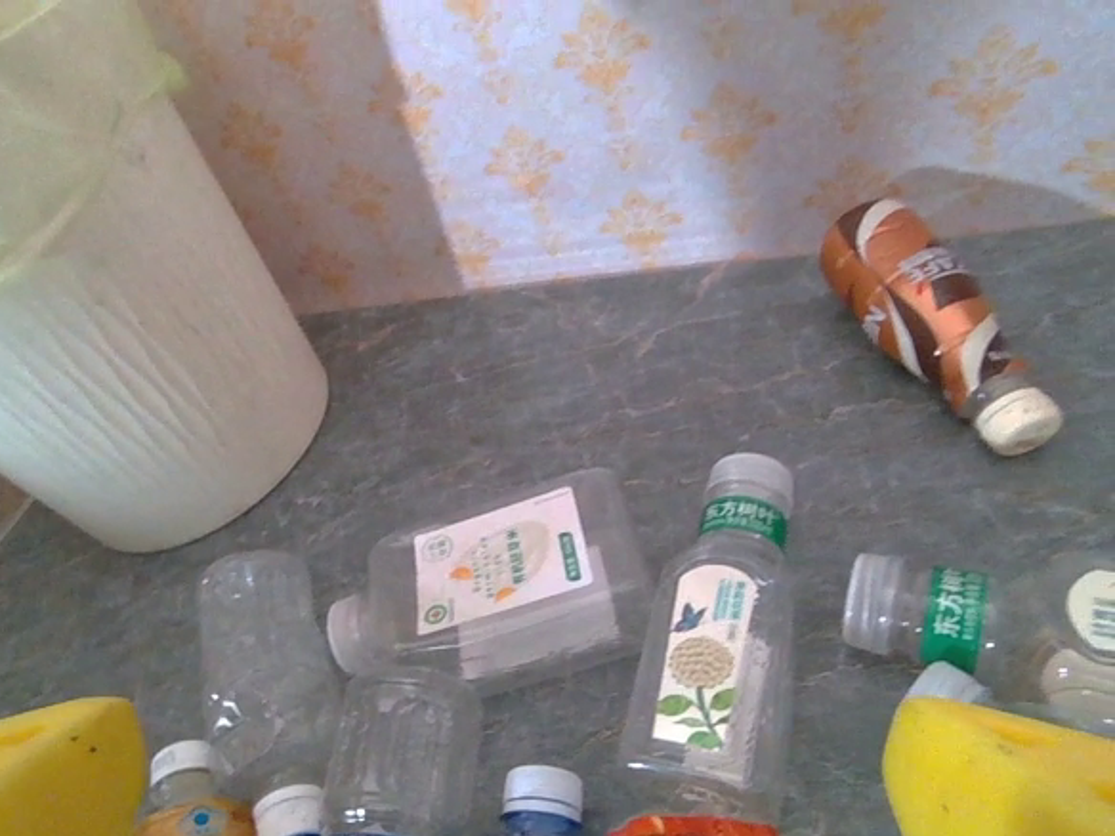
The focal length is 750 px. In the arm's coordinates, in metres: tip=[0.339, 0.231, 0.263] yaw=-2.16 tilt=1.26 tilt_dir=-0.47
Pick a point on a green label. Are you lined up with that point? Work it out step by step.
Green label: at (955, 609)
Going straight down, the gripper lands: below the image
Gap right in the image ≈ 0.107 m
Gap up in the image ≈ 0.114 m
Image right, in the arm's axes = (cos(yaw), sin(yaw)) = (cos(-2.16), sin(-2.16)) = (-0.556, -0.831)
Image up, in the arm's axes = (-sin(yaw), cos(yaw)) = (0.831, -0.556)
Move = gap right × image right + gap up × image up = 0.107 × (-0.556, -0.831) + 0.114 × (0.831, -0.556) = (0.035, -0.152) m
Target = tip + move = (0.339, 0.231) + (0.035, -0.152) = (0.374, 0.079) m
Length of the move = √(0.035² + (-0.152)²) = 0.156 m
Lined up (within 0.02 m)? 0.156 ≥ 0.02, so no
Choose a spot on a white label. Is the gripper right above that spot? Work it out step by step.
White label: at (518, 554)
Going straight down, the gripper lands: below the image
Gap right in the image ≈ -0.066 m
Gap up in the image ≈ 0.180 m
Image right, in the arm's axes = (cos(yaw), sin(yaw)) = (cos(-2.16), sin(-2.16)) = (-0.556, -0.831)
Image up, in the arm's axes = (-sin(yaw), cos(yaw)) = (0.831, -0.556)
Move = gap right × image right + gap up × image up = -0.066 × (-0.556, -0.831) + 0.180 × (0.831, -0.556) = (0.186, -0.045) m
Target = tip + move = (0.339, 0.231) + (0.186, -0.045) = (0.525, 0.186) m
Length of the move = √(0.186² + (-0.045)²) = 0.191 m
Lined up (within 0.02 m)? 0.191 ≥ 0.02, so no
